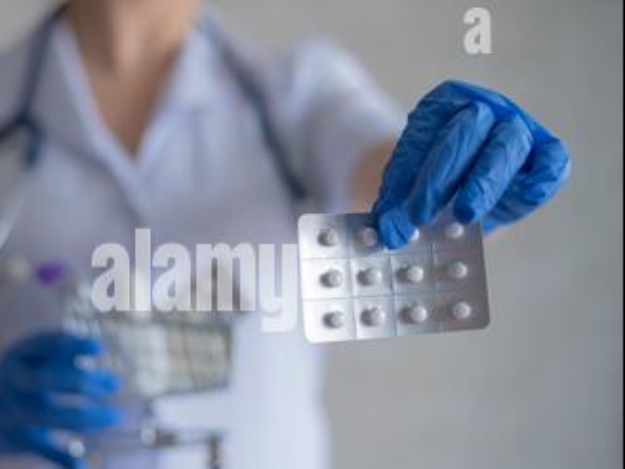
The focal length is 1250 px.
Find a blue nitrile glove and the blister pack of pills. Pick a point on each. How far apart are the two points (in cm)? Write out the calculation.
Blue nitrile glove: pixel (467, 163), depth ≈ 65.2 cm
Blister pack of pills: pixel (389, 279), depth ≈ 61.0 cm
Offset across the image ≈ 7.8 cm
Depth offset = 65.2 − 61.0 = 4.2 cm
Total distance = √(offset across the image² + depth offset²) = √(7.8² + 4.2²) = 8.9 cm
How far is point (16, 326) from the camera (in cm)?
95.1
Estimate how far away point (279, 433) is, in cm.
94.3
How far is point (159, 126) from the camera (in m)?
0.943
